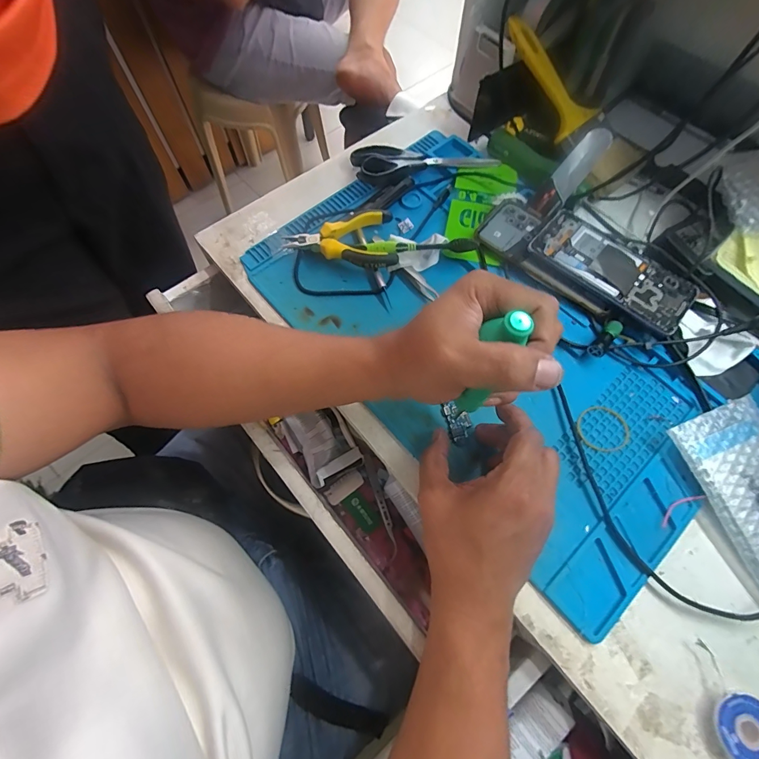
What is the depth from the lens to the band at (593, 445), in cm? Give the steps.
Edge pixels: (576, 429), (630, 429)
Physical size across the view ≈ 4.9 cm
Apparent size = 630 - 576 = 54 px
Focal length ≈ 380 px
Depth = focal length · physical size / apparent size = 380 · 4.9 / 54 = 34.5 cm
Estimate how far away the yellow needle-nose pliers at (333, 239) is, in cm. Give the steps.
Edge pixels: (285, 238), (390, 218)
Physical size across the view ≈ 11.5 cm
Apparent size = √((390 - 285)² + (238 - 218)²) = 107 px
Depth = focal length · physical size / apparent size = 380 · 11.5 / 107 = 40.8 cm
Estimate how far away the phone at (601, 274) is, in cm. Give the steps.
Edge pixels: (534, 236), (679, 323)
Physical size across the view ≈ 17.0 cm
Apparent size = √((679 - 534)² + (323 - 236)²) = 169 px
Depth = focal length · physical size / apparent size = 380 · 17.0 / 169 = 38.2 cm
